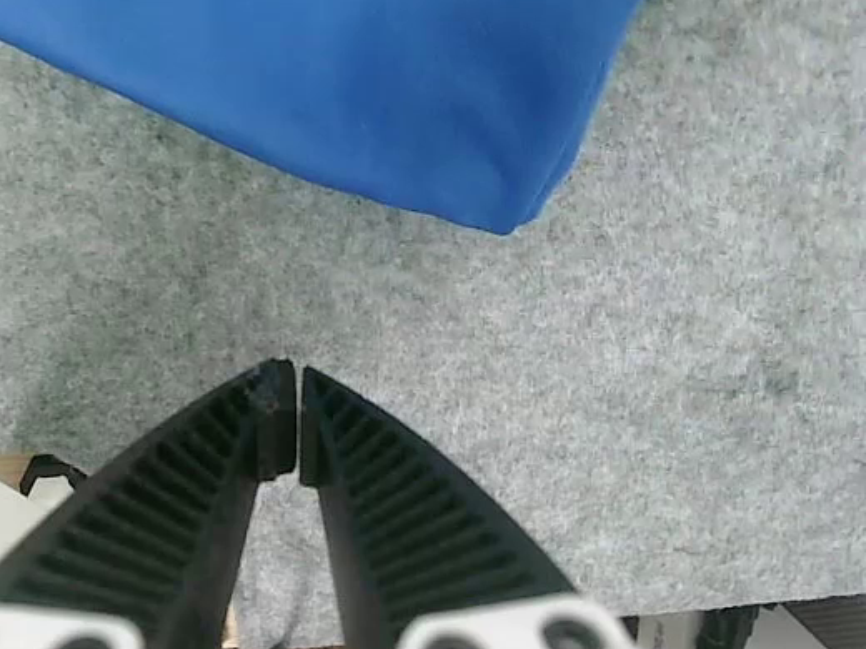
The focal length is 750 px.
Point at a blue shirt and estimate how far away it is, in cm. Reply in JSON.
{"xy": [333, 20], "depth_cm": 17.8}
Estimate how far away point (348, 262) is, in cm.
24.5
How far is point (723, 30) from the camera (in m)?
0.238
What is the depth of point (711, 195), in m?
0.254
